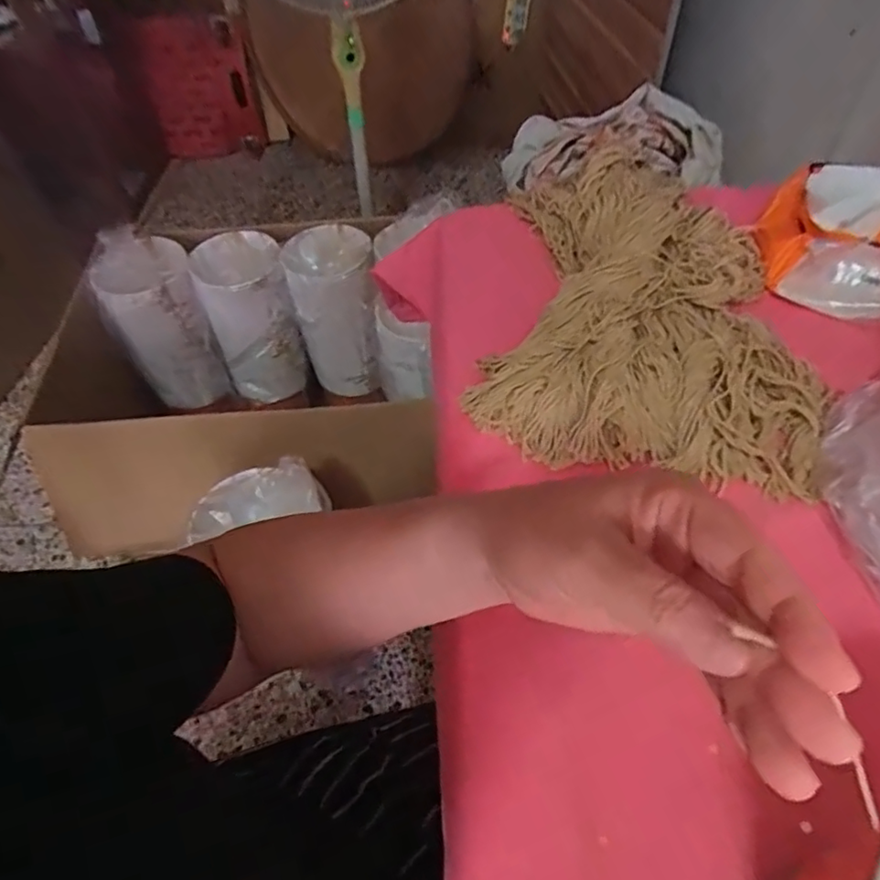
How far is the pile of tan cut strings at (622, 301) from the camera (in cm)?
47.9
